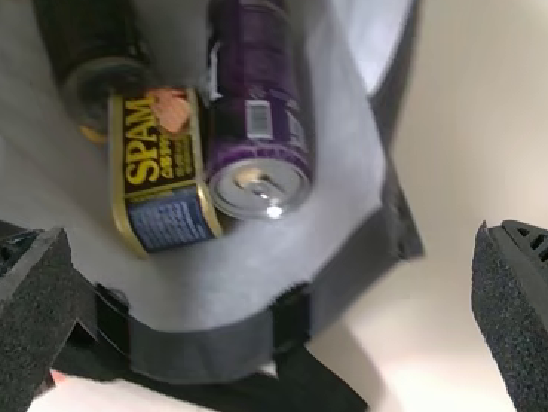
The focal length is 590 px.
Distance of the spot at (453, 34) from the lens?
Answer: 393 millimetres
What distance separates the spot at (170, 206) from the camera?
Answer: 312 millimetres
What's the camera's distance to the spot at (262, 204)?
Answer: 328 millimetres
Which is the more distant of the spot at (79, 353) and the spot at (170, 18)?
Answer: the spot at (170, 18)
